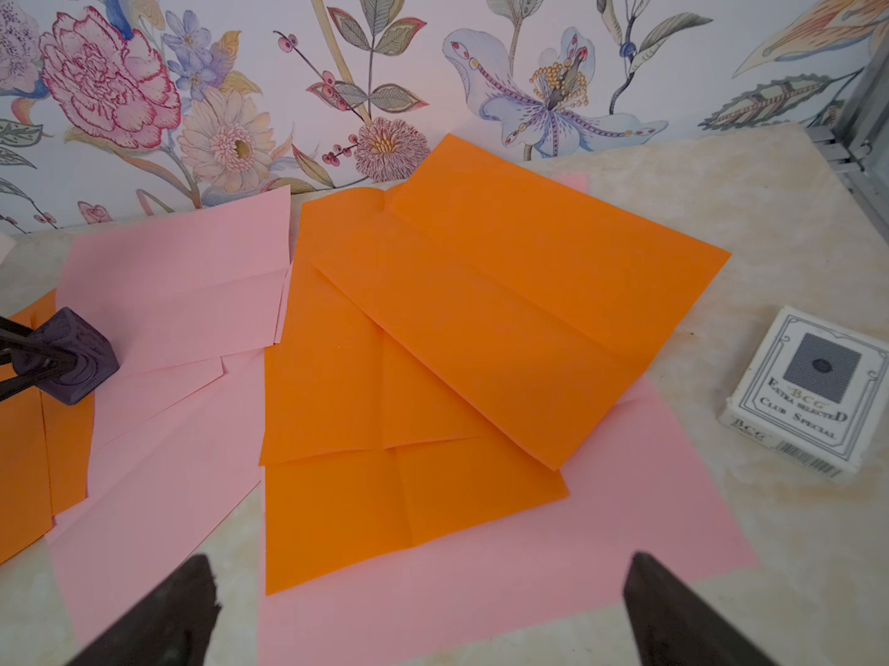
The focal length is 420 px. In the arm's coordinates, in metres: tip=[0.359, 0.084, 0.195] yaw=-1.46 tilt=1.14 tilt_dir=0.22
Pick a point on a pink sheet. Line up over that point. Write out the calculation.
Pink sheet: at (482, 583)
Going straight down, the gripper lands at: (491, 654)
Error right in the image ≈ -0.002 m
Error up in the image ≈ 0.033 m
Image right, in the arm's axes = (cos(yaw), sin(yaw)) = (cos(-1.46), sin(-1.46)) = (0.111, -0.994)
Image up, in the arm's axes = (-sin(yaw), cos(yaw)) = (0.994, 0.111)
Move = error right × image right + error up × image up = -0.002 × (0.111, -0.994) + 0.033 × (0.994, 0.111) = (0.033, 0.006) m
Goal = tip + move = (0.359, 0.084) + (0.033, 0.006) = (0.392, 0.090) m
Distance to move = √(0.033² + 0.006²) = 0.034 m
Lined up before moving (within 0.02 m)? 0.034 ≥ 0.02, so no
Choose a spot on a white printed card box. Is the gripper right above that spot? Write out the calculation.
White printed card box: at (814, 389)
Going straight down, the gripper lands at: (491, 654)
Error right in the image ≈ 0.212 m
Error up in the image ≈ 0.124 m
Image right, in the arm's axes = (cos(yaw), sin(yaw)) = (cos(-1.46), sin(-1.46)) = (0.111, -0.994)
Image up, in the arm's axes = (-sin(yaw), cos(yaw)) = (0.994, 0.111)
Move = error right × image right + error up × image up = 0.212 × (0.111, -0.994) + 0.124 × (0.994, 0.111) = (0.147, -0.197) m
Goal = tip + move = (0.359, 0.084) + (0.147, -0.197) = (0.506, -0.113) m
Distance to move = √(0.147² + (-0.197)²) = 0.246 m
Lined up (within 0.02 m)? 0.246 ≥ 0.02, so no
